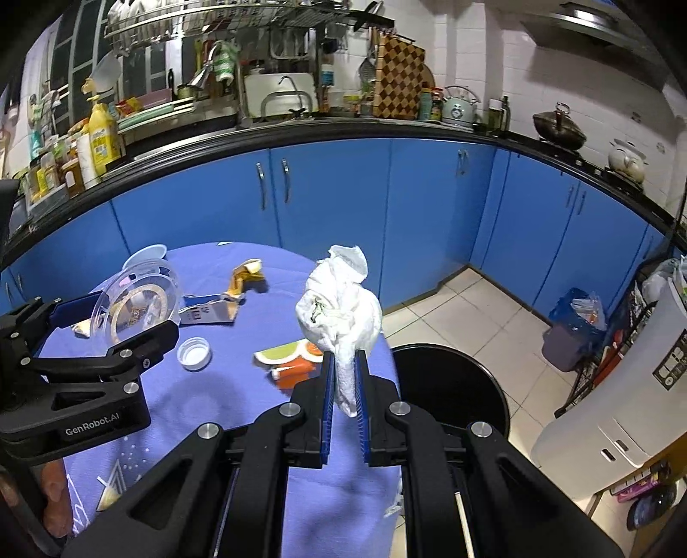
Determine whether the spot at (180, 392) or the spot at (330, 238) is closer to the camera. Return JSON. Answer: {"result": "spot at (180, 392)"}
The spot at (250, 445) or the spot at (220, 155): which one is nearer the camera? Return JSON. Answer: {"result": "spot at (250, 445)"}
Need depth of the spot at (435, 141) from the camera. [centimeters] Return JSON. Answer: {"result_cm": 76}
